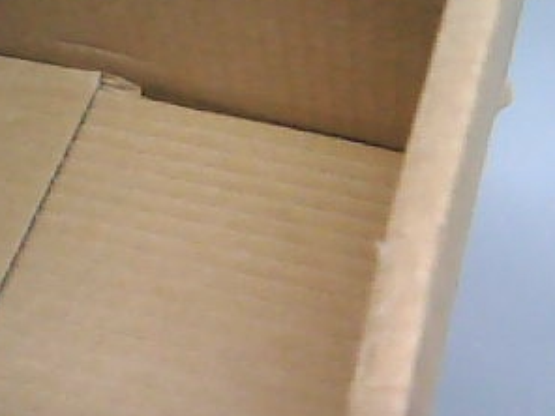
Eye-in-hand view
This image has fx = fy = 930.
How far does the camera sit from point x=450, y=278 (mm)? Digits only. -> 128
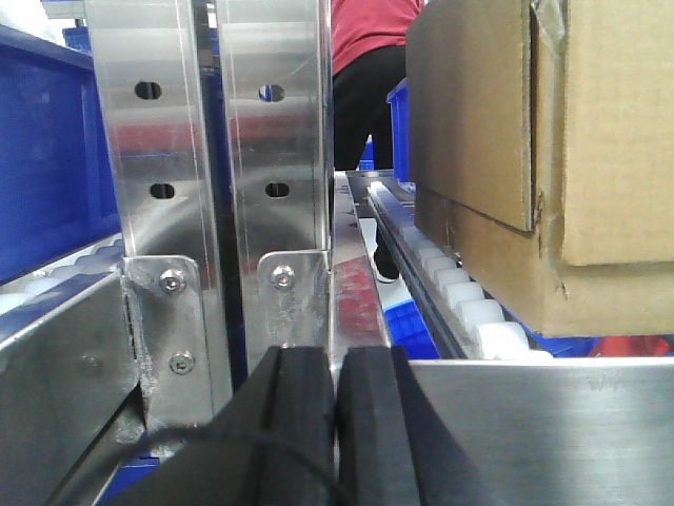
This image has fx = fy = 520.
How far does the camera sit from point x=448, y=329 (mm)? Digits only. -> 297
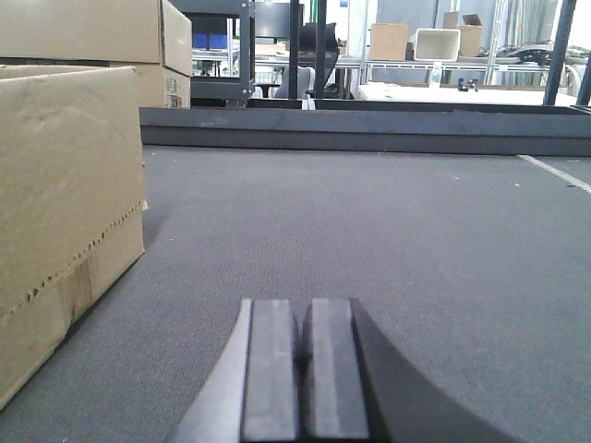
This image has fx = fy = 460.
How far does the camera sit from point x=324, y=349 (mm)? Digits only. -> 93
